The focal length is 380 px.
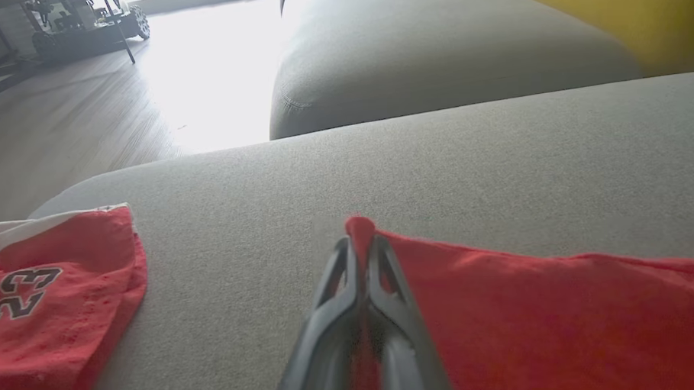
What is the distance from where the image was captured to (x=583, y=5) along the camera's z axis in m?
0.651

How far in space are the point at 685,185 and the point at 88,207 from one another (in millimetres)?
448

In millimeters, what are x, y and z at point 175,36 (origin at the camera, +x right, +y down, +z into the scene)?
(-1052, -973, 2283)

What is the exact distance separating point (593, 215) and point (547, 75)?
392 mm

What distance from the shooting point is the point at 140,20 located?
232.5cm

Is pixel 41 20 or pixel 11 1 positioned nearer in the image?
pixel 11 1

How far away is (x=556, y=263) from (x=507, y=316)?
0.027 m

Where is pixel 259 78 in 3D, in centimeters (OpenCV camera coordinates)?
(-36.5, -48.5, 155.5)

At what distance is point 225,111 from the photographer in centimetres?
134.8

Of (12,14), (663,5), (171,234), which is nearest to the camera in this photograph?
(171,234)

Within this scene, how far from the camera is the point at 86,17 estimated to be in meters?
2.186

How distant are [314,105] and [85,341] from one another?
1.322ft

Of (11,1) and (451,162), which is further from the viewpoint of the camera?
(11,1)

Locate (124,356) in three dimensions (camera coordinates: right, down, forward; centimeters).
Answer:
(-11.1, 8.1, 18.9)

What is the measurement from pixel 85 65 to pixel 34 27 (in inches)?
18.92

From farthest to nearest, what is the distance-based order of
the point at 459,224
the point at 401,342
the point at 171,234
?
the point at 171,234, the point at 459,224, the point at 401,342

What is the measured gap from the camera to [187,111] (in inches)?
54.68

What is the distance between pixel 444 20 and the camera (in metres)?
0.632

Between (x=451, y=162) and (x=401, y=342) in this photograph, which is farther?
(x=451, y=162)

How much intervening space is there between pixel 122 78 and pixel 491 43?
1.824 metres

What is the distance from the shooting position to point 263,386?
16.6cm

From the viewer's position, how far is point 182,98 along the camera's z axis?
147.9cm

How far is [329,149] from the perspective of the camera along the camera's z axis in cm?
32.3
